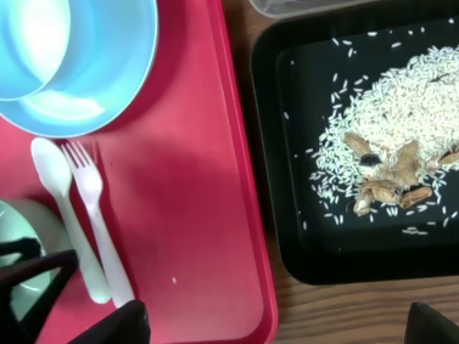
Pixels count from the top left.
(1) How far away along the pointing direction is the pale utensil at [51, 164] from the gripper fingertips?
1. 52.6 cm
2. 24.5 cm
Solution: 2
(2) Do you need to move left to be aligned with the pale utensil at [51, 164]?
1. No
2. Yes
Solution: 2
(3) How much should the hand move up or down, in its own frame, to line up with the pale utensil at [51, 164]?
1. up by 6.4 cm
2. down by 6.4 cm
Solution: 2
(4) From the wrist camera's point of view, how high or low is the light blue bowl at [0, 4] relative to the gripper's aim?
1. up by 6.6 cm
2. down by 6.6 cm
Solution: 1
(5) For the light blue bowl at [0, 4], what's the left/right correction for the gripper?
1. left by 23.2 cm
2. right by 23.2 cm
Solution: 1
